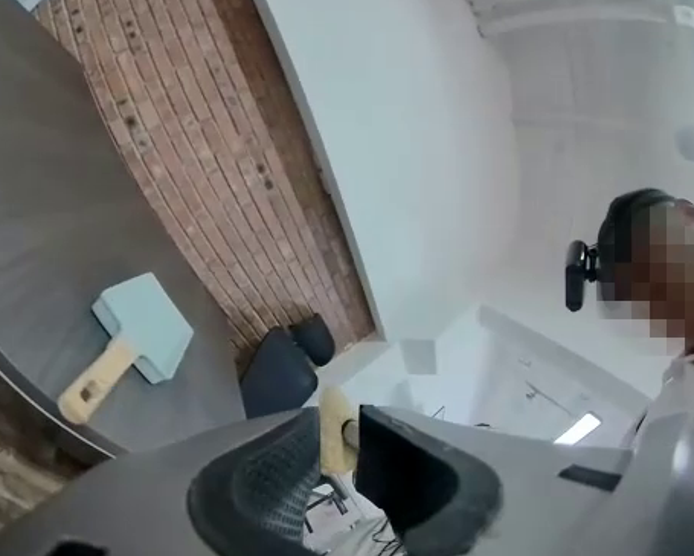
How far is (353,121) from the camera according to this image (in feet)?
2.708

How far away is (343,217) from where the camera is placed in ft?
3.294

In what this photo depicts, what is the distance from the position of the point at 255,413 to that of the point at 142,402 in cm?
78.3

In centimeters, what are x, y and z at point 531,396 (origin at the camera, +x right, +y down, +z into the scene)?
(290.3, 177.4, 279.3)

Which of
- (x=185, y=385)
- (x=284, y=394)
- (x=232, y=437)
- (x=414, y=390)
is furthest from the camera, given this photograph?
(x=414, y=390)

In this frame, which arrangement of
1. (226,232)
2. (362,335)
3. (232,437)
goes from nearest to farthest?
1. (232,437)
2. (226,232)
3. (362,335)

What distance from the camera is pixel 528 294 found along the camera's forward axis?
4.921 ft

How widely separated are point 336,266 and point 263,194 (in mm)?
504

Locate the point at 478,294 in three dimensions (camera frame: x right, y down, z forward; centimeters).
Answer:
(97.4, 10.8, 159.3)

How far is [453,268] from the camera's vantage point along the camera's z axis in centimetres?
150.9

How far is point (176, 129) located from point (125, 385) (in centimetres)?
84.8

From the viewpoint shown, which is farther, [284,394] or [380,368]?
[380,368]

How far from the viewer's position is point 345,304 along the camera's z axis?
51.85 inches

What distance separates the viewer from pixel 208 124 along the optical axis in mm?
679

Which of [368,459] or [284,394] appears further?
[284,394]

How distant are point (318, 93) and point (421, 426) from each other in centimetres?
98.0

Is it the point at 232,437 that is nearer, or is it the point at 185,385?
the point at 232,437

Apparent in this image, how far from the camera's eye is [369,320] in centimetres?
147.4

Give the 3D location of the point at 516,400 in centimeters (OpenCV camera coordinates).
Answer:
(290.7, 202.1, 312.2)

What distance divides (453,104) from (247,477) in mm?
1529

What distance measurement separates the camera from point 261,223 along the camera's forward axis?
91.7 cm

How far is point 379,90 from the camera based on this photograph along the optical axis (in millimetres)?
824

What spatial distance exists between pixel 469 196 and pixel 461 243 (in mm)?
310
